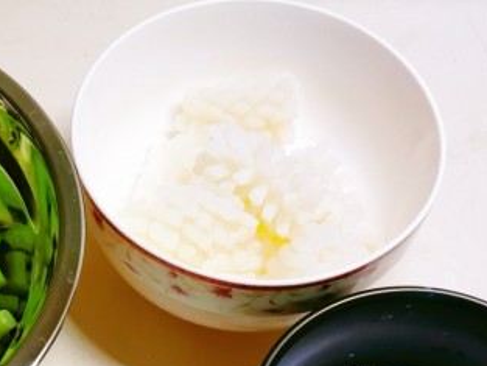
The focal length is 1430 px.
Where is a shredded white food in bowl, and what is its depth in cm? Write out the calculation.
Location: (246, 190)
Edges: (153, 150), (377, 246)
Apparent size = sqrt((377 - 153)^2 + (246 - 150)^2) = 244 px
True size: about 8.3 cm
Distance = focal length * true size / apparent size = 1430 * 8.3 / 244 = 48.6 cm
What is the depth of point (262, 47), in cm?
53.3
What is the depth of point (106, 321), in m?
0.504
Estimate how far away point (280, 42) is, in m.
0.532
